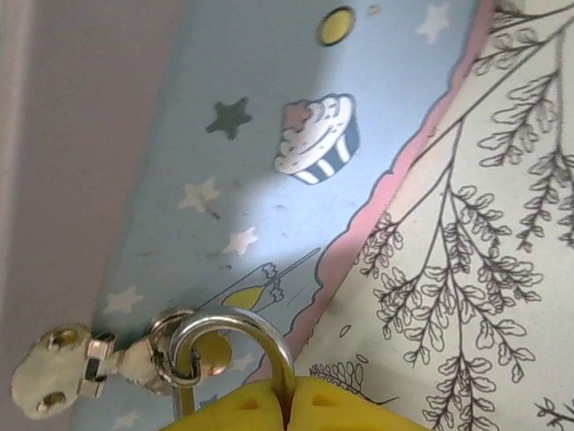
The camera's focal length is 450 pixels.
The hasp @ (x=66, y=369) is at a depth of 7.5 centimeters.
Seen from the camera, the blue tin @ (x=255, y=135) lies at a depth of 7.1 centimeters.
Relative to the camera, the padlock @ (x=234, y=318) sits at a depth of 8.3 centimeters.
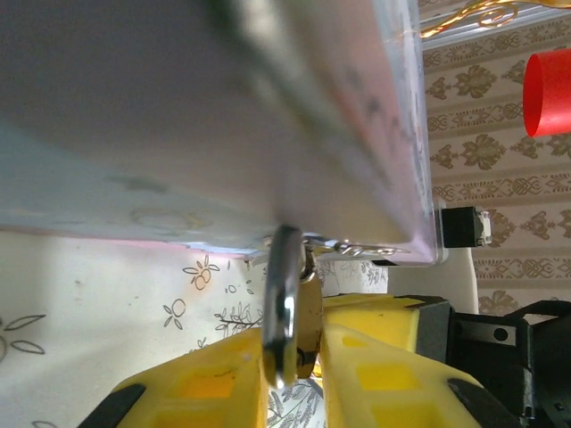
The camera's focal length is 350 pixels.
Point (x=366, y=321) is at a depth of 12.8 centimeters.
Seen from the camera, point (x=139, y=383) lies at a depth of 6.4 centimeters.
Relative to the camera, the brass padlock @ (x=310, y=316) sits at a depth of 9.0 centimeters.
